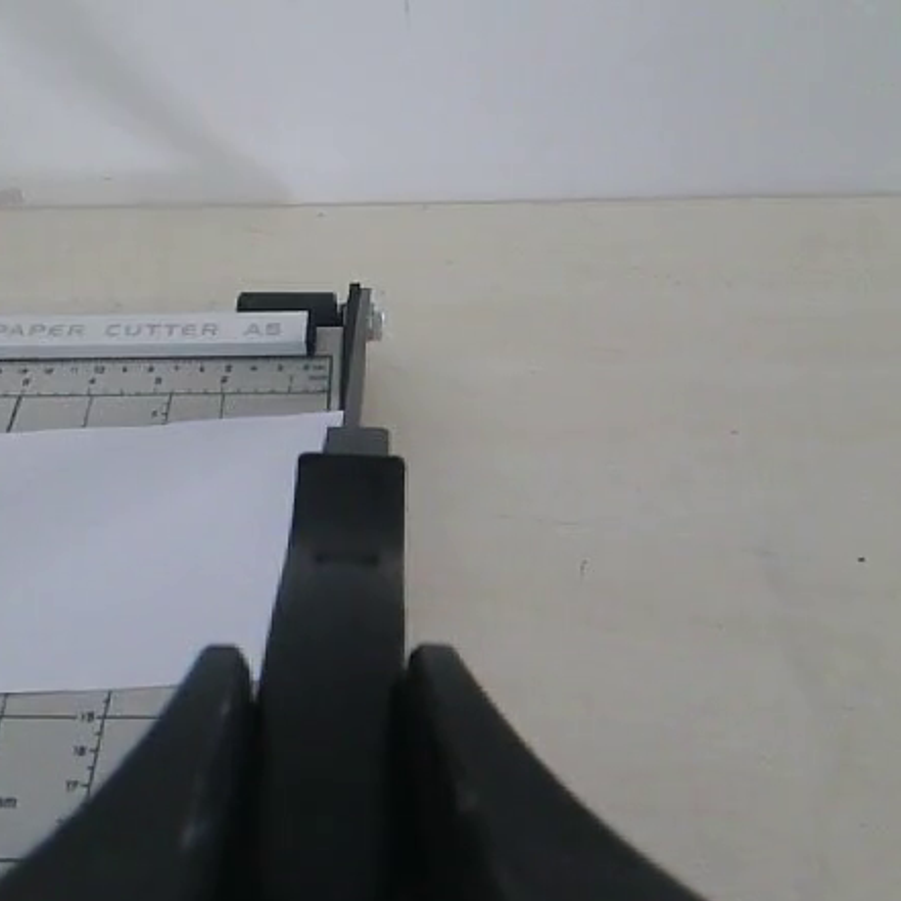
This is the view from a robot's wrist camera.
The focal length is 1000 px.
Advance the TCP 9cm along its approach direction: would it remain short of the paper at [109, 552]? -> Yep
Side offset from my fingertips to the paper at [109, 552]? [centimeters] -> 7 left
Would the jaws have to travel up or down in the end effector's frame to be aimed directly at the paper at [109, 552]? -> down
